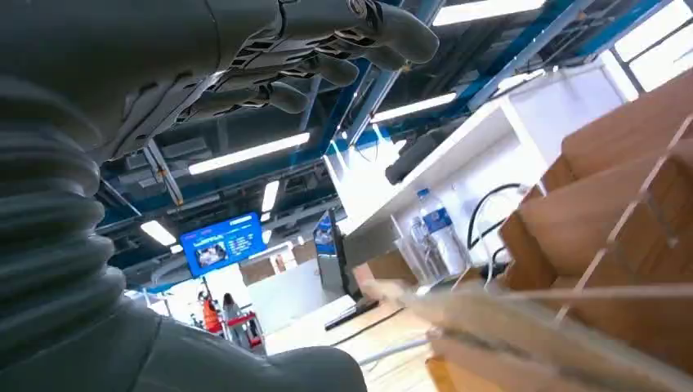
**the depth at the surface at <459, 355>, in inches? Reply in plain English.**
In this image, the depth of the surface at <459, 355> is roughly 6.5 inches.

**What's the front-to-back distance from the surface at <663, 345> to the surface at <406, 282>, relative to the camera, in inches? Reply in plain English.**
The camera's distance to the surface at <406, 282> is greater than its distance to the surface at <663, 345> by 38.1 inches.

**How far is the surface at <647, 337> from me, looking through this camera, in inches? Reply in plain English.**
The surface at <647, 337> is at a depth of 3.8 inches.

